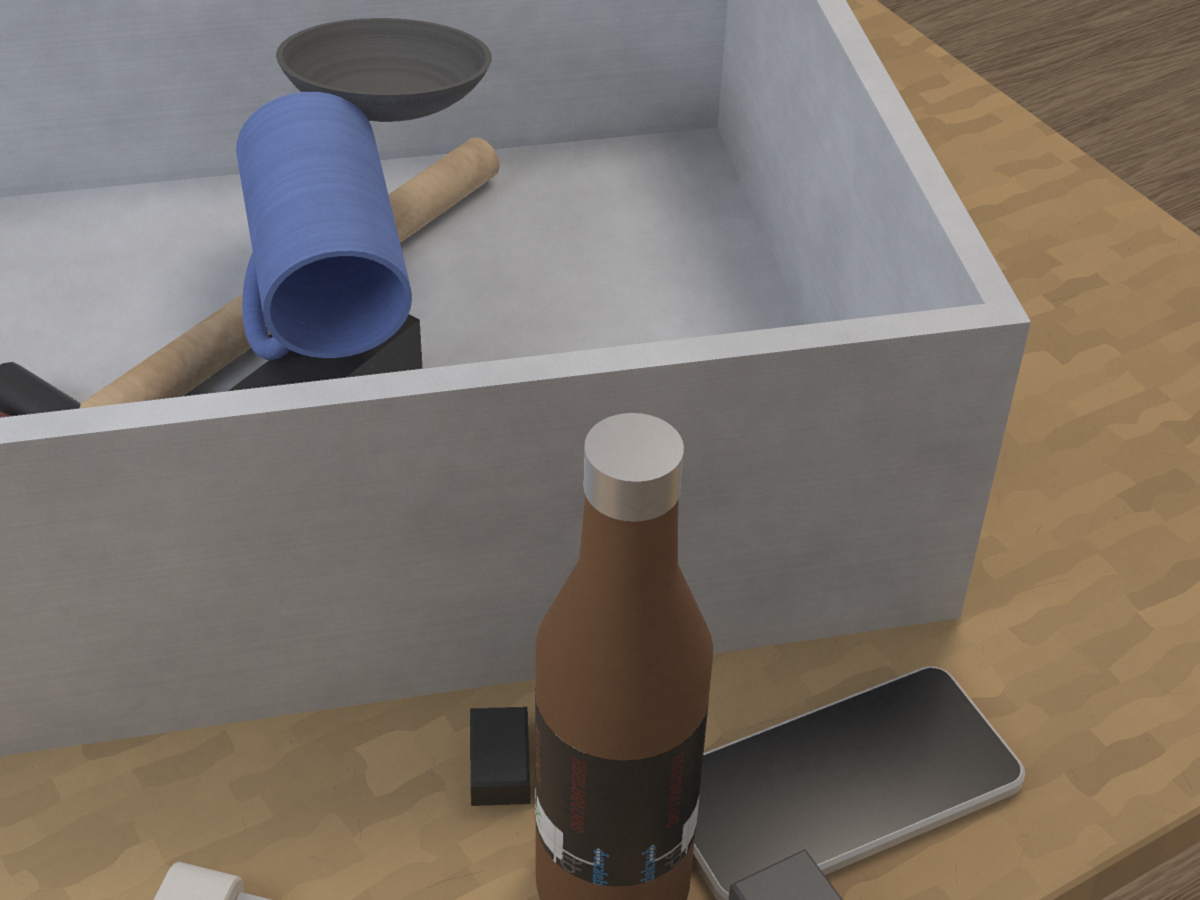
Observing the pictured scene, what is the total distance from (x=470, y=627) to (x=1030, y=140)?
20.44 inches

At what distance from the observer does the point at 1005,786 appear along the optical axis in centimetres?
74.7

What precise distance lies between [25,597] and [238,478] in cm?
9.7

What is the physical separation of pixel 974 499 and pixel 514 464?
20.0 centimetres

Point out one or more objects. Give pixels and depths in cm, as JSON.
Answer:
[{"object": "mug", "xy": [312, 217], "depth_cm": 80.2}, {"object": "bowl", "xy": [386, 65], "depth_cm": 94.2}]

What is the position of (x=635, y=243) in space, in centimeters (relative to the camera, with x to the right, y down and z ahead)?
(1.9, -11.2, 100.7)

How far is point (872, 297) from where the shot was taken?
0.845 metres

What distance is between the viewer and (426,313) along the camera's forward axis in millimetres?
961

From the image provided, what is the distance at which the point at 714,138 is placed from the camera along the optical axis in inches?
42.58

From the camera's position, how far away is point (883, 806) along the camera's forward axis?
73.8 cm

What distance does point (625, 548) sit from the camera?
0.571 m

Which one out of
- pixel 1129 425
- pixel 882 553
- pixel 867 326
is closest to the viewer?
pixel 867 326

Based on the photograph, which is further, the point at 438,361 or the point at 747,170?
the point at 747,170

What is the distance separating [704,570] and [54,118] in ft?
1.536

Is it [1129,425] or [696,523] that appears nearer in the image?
[696,523]

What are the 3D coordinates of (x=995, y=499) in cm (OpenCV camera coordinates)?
(18.6, 2.3, 87.6)

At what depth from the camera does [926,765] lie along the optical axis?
0.753 meters

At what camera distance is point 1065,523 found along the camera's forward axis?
2.839 feet
